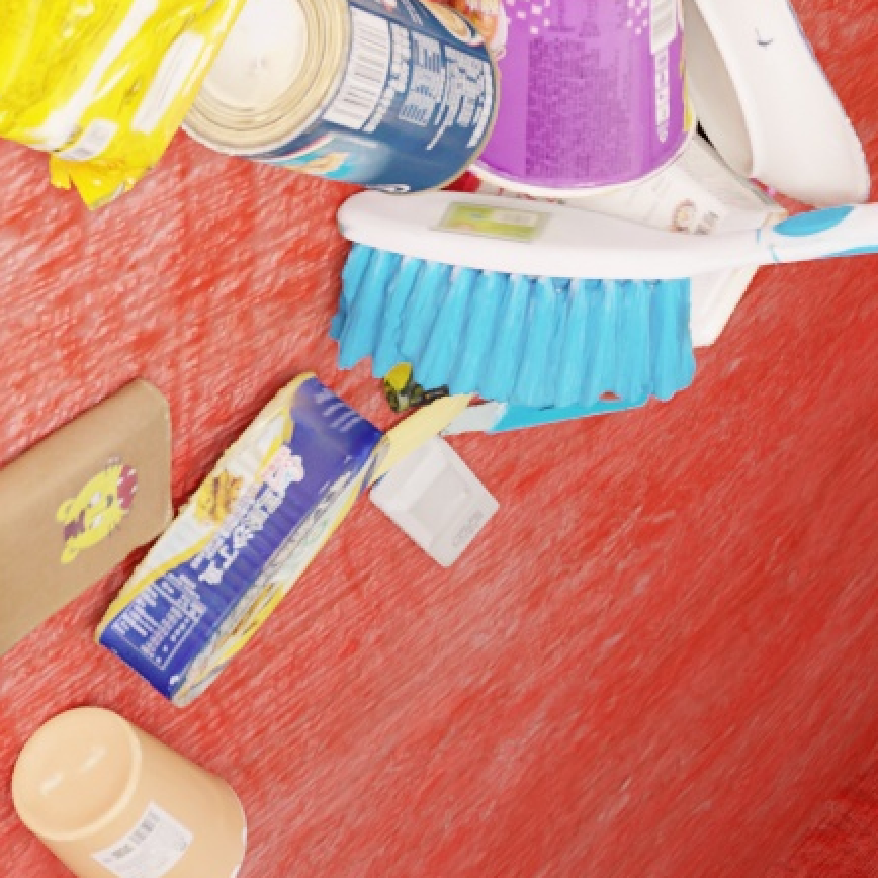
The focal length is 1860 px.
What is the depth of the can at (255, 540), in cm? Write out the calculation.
Edge pixels: (346, 403), (139, 673)
Physical size across the line of sight ≈ 14.7 cm
Size in pixels = sqrt((346 - 139)^2 + (673 - 403)^2) = 340 px
Distance = focal length * physical size / size in pixels = 1860 * 14.7 / 340 = 80.4 cm
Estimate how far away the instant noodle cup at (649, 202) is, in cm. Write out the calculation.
Edge pixels: (484, 177), (714, 342)
Physical size across the line of sight ≈ 13.0 cm
Size in pixels = sqrt((714 - 484)^2 + (342 - 177)^2) = 283 px
Distance = focal length * physical size / size in pixels = 1860 * 13.0 / 283 = 85.4 cm
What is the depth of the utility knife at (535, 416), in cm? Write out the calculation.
Edge pixels: (461, 412), (643, 405)
Physical size across the line of sight ≈ 10.3 cm
Size in pixels = sqrt((643 - 461)^2 + (412 - 405)^2) = 182 px
Distance = focal length * physical size / size in pixels = 1860 * 10.3 / 182 = 105.3 cm
